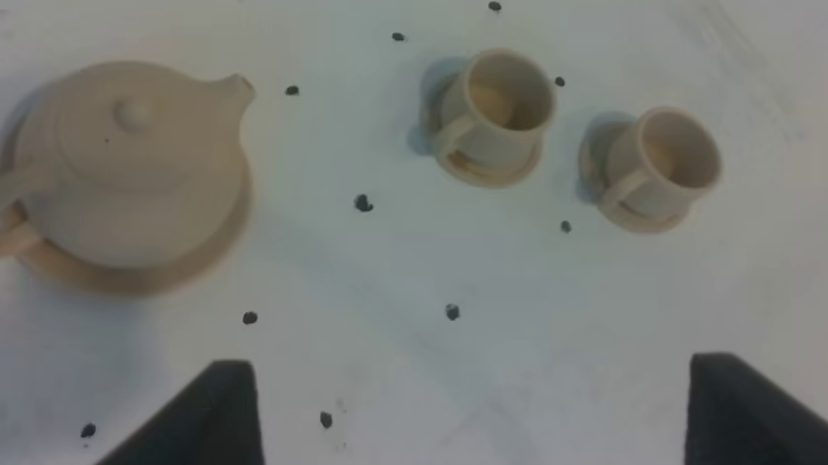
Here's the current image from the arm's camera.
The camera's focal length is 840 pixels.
### From the jaws, how far left or right is the small tan teacup at pixel (488, 120) in millimeters? Roughly is fine.
right 23mm

### Does the teapot at pixel (128, 171) lie on the left-hand or right-hand side of the gripper?
left

### Ignoring left-right and up-down, how far ahead of the fingers along the approach axis is the teapot at pixel (128, 171) in millimeters? Roughly is fine.
around 210mm

### What distance is the handle at pixel (634, 179) from the robot's fingertips in millimeters? Roughly is fine.
around 366mm

